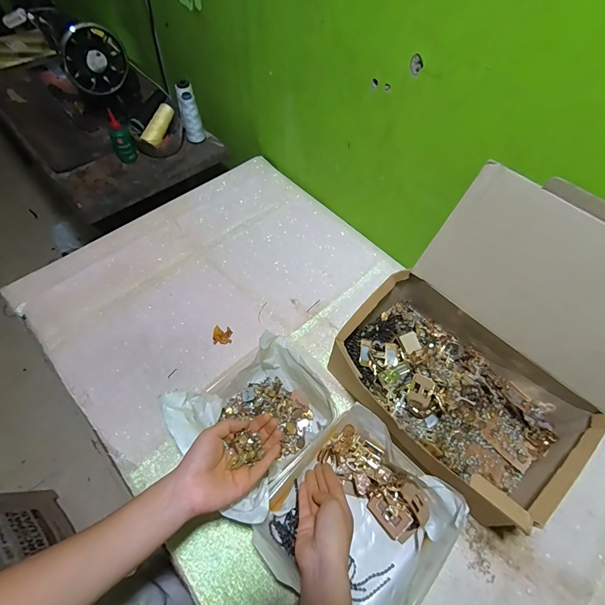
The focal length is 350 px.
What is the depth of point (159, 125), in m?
0.84
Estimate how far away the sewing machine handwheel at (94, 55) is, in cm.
78.9
